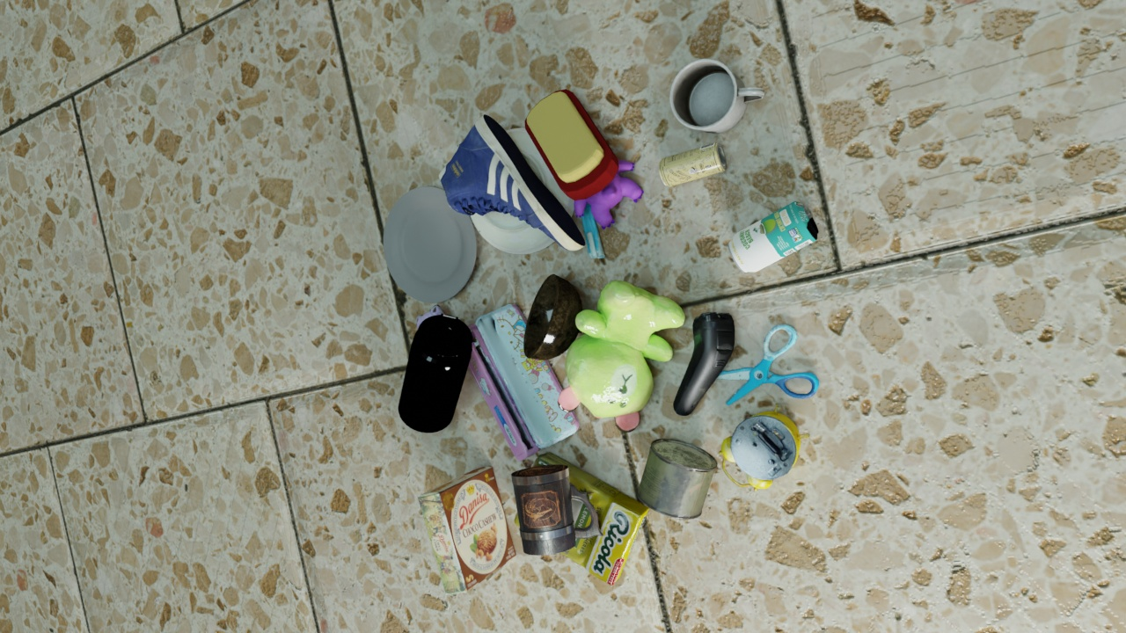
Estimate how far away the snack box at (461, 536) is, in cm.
118.8
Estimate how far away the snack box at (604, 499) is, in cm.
116.2
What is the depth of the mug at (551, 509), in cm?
111.6
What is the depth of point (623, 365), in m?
1.024
